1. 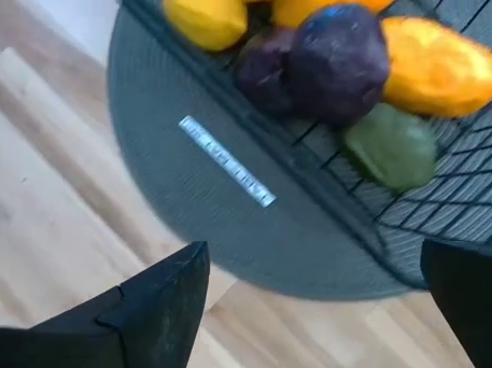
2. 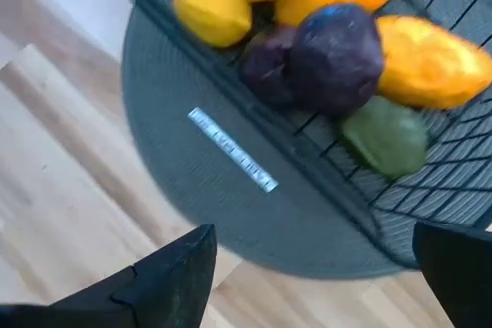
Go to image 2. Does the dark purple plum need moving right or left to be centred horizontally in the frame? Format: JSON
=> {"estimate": "left"}
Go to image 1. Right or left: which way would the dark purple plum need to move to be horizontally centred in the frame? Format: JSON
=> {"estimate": "left"}
